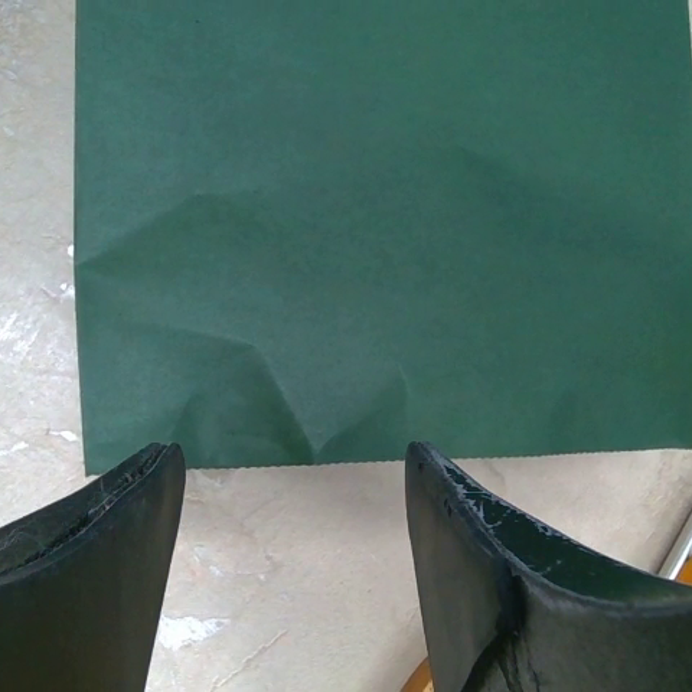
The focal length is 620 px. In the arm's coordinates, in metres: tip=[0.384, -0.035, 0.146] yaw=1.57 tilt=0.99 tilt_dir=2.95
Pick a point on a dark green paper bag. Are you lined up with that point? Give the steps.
Dark green paper bag: at (388, 198)
Where the gripper would land if it went straight down: (252, 445)
Gap right in the picture ≈ 0.043 m
Gap up in the picture ≈ 0.083 m
Picture right, in the arm's axes = (cos(yaw), sin(yaw)) = (cos(1.57), sin(1.57)) = (0.001, 1.000)
Picture up, in the arm's axes = (-sin(yaw), cos(yaw)) = (-1.000, 0.001)
Move = gap right × picture right + gap up × picture up = 0.043 × (0.001, 1.000) + 0.083 × (-1.000, 0.001) = (-0.083, 0.043) m
Goal = tip + move = (0.384, -0.035) + (-0.083, 0.043) = (0.301, 0.008) m
Distance to move = √((-0.083)² + 0.043²) = 0.093 m
Lined up (within 0.02 m)? 0.093 ≥ 0.02, so no
